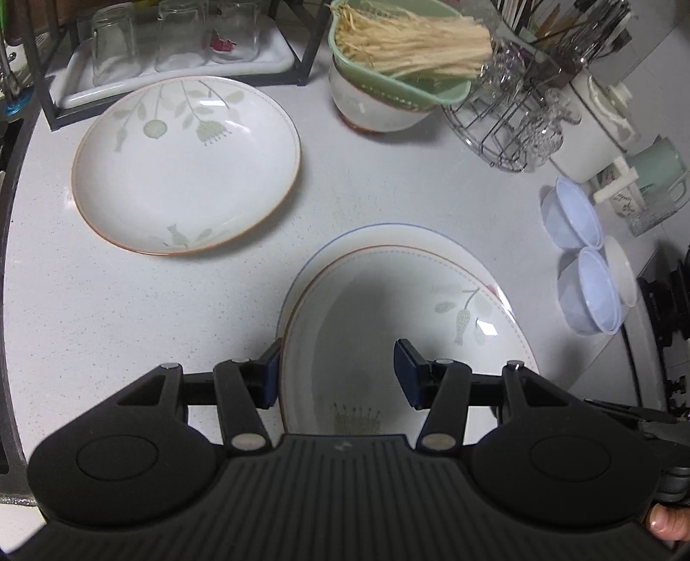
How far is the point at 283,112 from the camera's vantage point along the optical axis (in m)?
0.250

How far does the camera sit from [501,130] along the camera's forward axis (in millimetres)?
438

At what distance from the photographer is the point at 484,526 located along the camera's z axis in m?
0.035

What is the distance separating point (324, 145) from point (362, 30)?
0.120m

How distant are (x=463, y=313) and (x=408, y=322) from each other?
0.133 feet

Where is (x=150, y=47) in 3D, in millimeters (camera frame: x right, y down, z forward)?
(-215, -246, 242)

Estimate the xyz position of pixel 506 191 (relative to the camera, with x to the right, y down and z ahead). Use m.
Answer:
(0.215, -0.105, 0.382)

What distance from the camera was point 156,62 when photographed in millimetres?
259

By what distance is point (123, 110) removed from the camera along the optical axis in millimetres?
207

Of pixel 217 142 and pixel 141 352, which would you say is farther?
pixel 217 142

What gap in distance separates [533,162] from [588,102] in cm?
16.3

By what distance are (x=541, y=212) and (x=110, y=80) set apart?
575 mm

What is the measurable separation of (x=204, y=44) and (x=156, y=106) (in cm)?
11.3

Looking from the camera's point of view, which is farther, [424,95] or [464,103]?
[464,103]

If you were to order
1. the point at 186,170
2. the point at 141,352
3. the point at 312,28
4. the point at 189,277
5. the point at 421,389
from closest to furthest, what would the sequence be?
the point at 421,389
the point at 141,352
the point at 189,277
the point at 186,170
the point at 312,28

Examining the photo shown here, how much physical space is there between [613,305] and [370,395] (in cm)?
37.7

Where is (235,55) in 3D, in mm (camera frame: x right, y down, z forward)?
(-124, -242, 290)

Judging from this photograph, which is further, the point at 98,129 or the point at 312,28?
the point at 312,28

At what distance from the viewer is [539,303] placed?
0.324 metres

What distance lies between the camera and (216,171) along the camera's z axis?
246mm

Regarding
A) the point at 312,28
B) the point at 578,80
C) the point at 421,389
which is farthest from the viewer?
the point at 578,80

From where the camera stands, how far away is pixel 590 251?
1.122ft

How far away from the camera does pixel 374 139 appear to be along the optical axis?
1.074 ft
